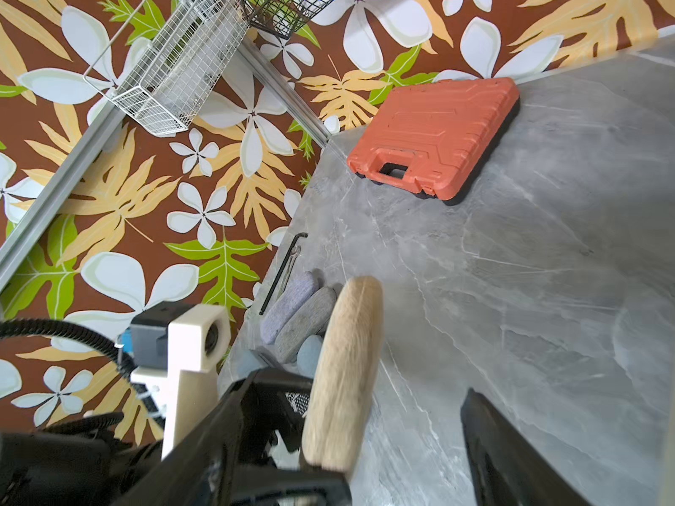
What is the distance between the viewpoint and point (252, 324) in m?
0.668

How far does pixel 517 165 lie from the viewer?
40.2 centimetres

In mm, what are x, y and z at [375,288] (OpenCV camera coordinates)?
(21, 18, 155)

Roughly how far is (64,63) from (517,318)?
2.578 feet

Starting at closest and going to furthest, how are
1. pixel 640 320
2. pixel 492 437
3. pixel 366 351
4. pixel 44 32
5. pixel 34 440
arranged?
pixel 492 437, pixel 366 351, pixel 34 440, pixel 640 320, pixel 44 32

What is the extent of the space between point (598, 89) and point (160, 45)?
0.736 metres

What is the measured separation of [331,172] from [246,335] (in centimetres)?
42.5

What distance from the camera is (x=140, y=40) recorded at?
555mm

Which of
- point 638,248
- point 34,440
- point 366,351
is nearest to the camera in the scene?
point 366,351

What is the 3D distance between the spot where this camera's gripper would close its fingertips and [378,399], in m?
0.331

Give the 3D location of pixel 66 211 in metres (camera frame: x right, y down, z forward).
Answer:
(-0.481, -0.070, 0.512)

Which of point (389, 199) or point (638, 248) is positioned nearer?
point (638, 248)

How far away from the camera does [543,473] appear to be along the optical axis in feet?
0.211

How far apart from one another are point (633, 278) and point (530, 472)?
1.060 feet

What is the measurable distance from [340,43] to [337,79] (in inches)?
3.54

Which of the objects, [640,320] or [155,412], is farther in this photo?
[640,320]

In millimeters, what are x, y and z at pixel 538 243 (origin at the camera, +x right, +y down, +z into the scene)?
(246, -11, 342)

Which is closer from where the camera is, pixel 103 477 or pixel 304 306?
pixel 103 477

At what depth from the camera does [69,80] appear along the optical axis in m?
0.497

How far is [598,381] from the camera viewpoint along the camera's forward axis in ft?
0.848

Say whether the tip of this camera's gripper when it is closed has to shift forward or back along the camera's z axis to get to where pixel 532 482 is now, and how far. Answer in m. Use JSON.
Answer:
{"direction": "back", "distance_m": 0.031}

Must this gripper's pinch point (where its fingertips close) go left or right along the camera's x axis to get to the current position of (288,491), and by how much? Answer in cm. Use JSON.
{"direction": "left", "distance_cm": 2.7}

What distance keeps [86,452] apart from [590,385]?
1.313ft

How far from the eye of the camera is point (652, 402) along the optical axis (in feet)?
0.764

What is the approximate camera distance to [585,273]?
29.9cm

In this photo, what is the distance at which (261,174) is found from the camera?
2.490 ft

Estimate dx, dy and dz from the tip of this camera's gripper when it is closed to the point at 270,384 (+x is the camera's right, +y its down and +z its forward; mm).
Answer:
(-54, 45, 127)
